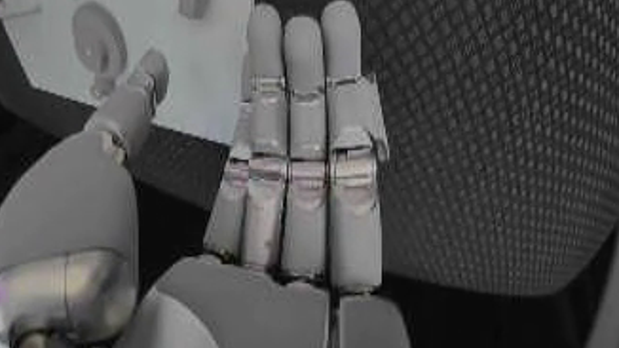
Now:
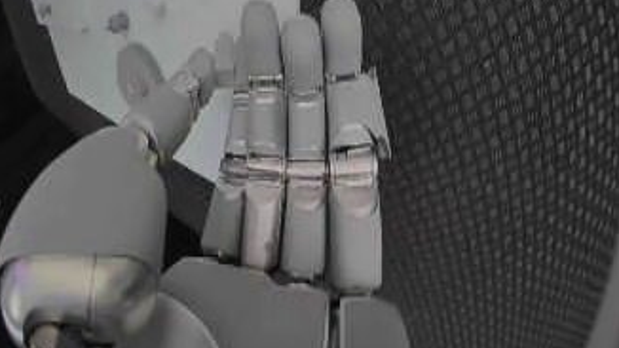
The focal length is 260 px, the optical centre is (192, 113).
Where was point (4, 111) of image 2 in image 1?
out of view
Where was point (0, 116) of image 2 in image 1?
out of view
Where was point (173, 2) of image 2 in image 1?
out of view
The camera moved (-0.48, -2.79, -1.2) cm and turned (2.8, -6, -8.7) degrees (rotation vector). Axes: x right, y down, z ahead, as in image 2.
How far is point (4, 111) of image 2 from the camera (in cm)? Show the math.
In image 1: out of view, so can't triangulate
Depth by eye ≈ 111.3 cm
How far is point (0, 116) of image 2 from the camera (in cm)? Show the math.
In image 1: out of view, so can't triangulate
Depth by eye ≈ 110.4 cm
